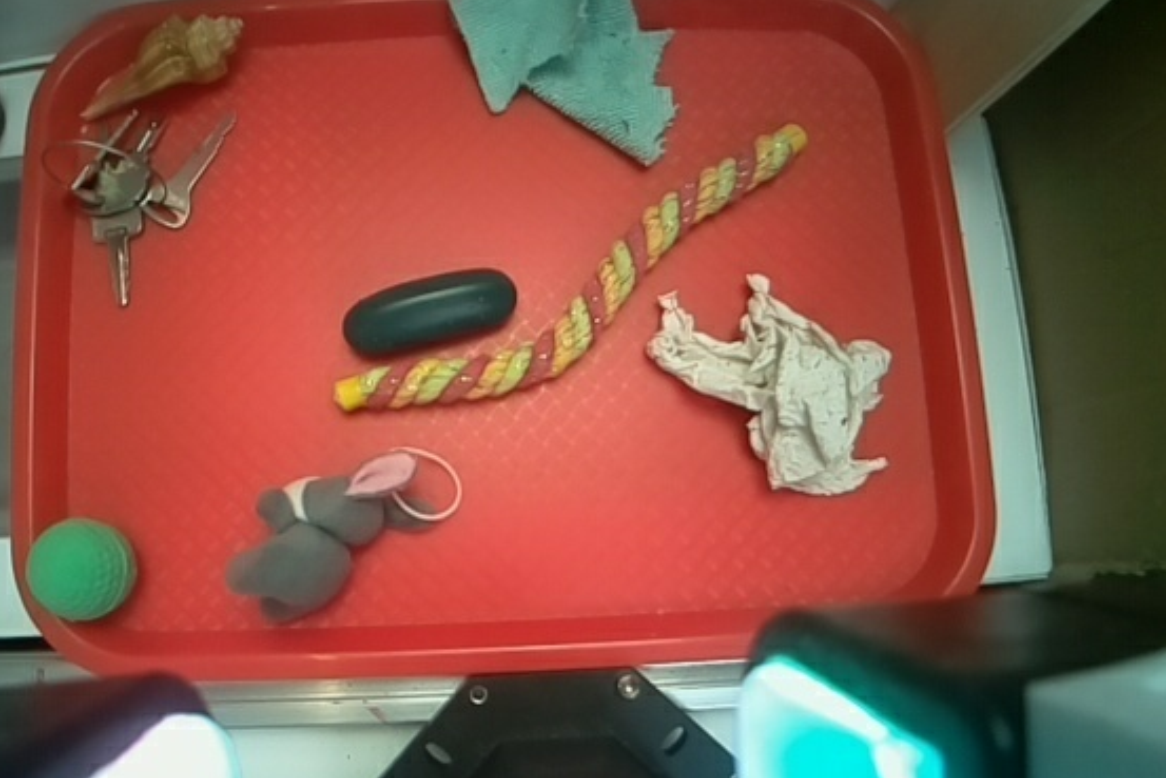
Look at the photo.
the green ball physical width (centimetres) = 4
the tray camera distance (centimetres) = 29
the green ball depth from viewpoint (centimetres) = 26
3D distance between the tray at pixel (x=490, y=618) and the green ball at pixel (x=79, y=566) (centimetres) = 16
